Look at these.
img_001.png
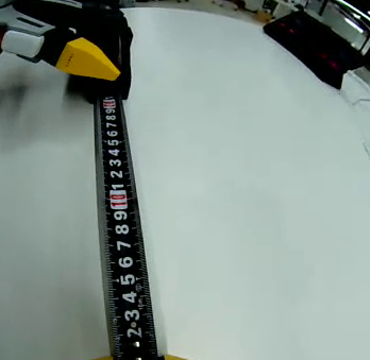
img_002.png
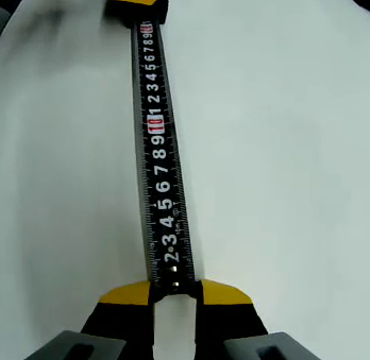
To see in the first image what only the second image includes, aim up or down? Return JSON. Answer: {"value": "down"}
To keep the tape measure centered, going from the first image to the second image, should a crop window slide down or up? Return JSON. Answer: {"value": "up"}
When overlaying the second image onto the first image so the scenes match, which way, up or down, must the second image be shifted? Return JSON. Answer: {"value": "down"}
